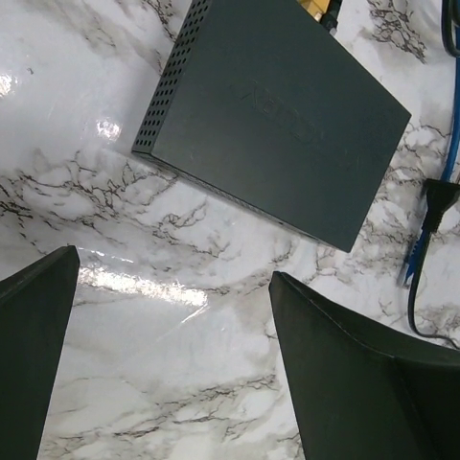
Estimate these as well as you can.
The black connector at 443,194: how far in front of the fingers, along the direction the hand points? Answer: Estimated 13.4 centimetres.
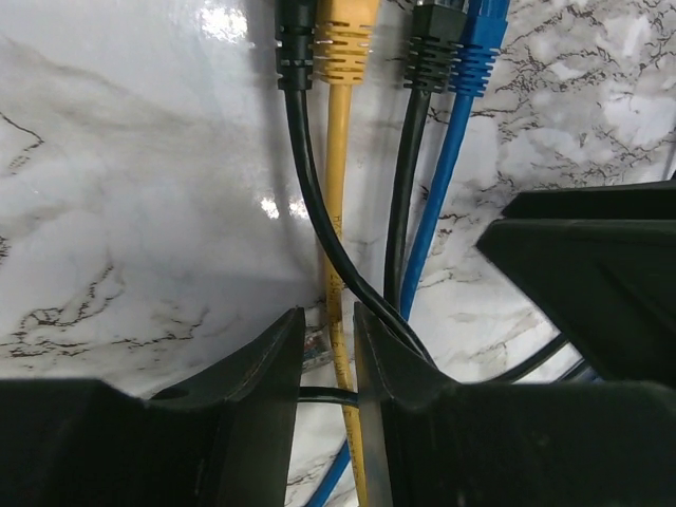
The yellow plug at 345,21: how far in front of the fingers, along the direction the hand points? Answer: Estimated 2.6 centimetres.
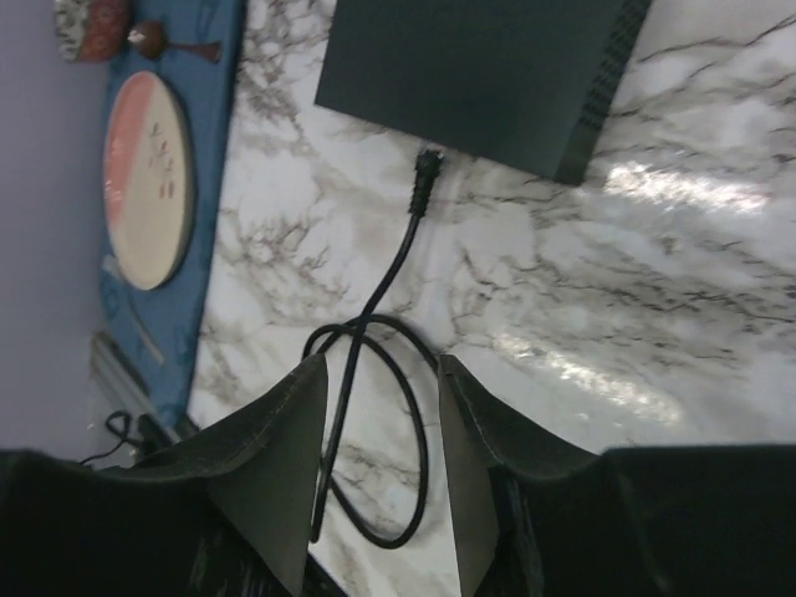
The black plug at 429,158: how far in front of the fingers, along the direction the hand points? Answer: Estimated 12.3 centimetres.
